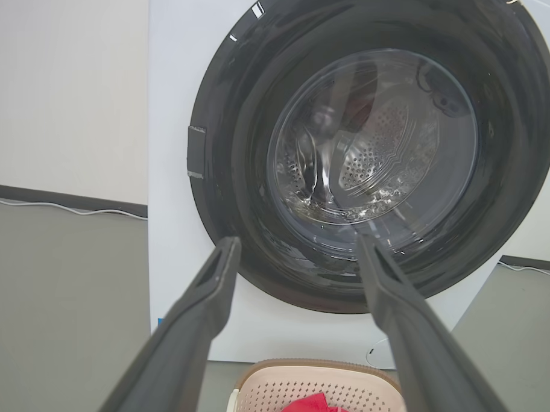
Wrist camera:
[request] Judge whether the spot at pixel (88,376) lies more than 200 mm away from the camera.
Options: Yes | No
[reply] Yes
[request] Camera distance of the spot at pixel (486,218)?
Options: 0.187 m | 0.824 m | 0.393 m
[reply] 0.393 m
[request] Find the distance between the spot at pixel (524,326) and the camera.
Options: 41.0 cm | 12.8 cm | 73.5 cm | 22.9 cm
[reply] 73.5 cm
